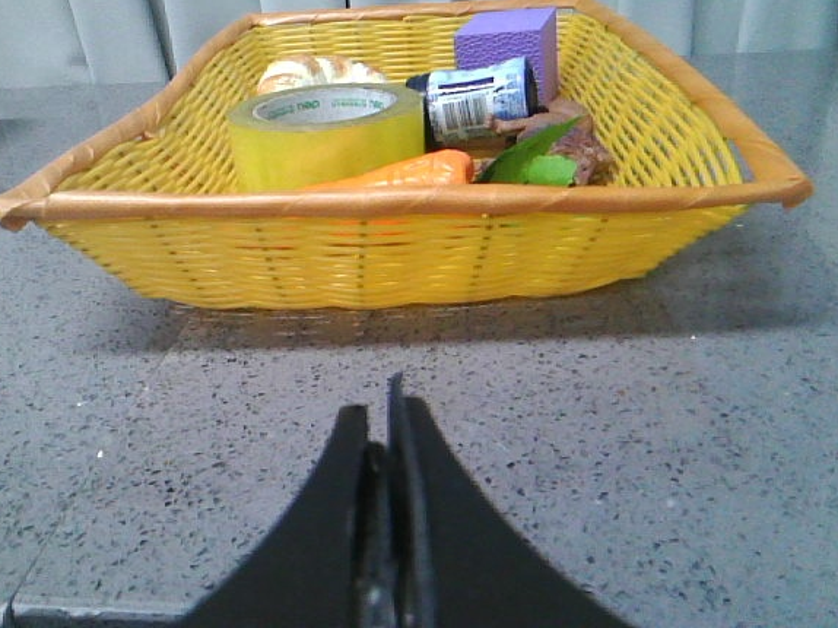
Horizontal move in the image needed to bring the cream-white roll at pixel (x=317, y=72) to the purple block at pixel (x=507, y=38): right.
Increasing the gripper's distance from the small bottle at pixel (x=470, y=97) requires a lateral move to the left.
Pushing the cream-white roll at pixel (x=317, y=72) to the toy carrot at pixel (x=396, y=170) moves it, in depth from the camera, closer
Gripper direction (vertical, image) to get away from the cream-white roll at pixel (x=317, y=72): down.
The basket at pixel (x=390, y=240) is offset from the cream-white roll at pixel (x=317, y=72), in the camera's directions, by 4.5 cm to the right, 12.4 cm down and 24.1 cm back.
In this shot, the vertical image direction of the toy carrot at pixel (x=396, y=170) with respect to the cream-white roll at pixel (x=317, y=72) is down.
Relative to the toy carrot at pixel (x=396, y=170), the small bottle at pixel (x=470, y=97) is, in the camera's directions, 4.9 cm to the right, 5.8 cm up and 10.7 cm forward.
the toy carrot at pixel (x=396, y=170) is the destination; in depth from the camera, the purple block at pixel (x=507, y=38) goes closer
